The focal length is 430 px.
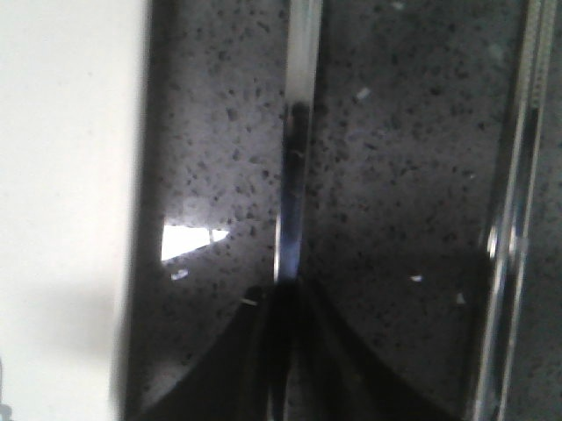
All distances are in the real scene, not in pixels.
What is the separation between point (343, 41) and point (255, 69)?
0.99 inches

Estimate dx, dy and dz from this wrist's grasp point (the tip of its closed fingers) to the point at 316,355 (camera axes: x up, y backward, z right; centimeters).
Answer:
(0.2, 3.2, 0.4)

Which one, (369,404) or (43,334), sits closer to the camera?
(369,404)

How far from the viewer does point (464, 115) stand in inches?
4.71

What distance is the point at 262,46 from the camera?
0.12 meters

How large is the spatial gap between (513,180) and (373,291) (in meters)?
0.05

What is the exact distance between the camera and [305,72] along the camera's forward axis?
0.389ft

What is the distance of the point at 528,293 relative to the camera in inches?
4.93

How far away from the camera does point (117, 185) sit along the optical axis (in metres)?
0.12

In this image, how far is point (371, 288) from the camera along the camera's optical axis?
125mm

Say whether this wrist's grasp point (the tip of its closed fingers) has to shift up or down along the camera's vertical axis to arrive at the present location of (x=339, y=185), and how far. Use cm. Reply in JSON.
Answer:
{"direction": "up", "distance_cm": 3.6}

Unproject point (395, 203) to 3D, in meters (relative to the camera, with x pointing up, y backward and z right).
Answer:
(-0.001, -0.123, 0.033)

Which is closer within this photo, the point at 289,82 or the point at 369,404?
the point at 369,404

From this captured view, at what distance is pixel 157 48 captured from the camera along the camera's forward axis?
0.12 m

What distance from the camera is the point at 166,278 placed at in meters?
0.12

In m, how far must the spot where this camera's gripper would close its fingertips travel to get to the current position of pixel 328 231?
0.03

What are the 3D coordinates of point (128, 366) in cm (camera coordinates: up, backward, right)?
(-4.9, -12.8, -4.4)

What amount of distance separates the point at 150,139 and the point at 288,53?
45 mm

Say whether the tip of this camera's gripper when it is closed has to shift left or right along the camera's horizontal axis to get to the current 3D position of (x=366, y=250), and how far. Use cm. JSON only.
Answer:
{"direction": "right", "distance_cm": 2.2}

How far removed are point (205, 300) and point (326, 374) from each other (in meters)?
0.06

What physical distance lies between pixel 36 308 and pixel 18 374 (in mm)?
21

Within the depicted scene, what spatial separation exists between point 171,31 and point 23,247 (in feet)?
0.24

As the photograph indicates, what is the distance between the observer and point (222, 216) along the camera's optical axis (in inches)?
4.85

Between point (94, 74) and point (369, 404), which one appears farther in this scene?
point (94, 74)

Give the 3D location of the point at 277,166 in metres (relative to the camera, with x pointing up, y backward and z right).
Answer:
(0.010, -0.122, 0.000)
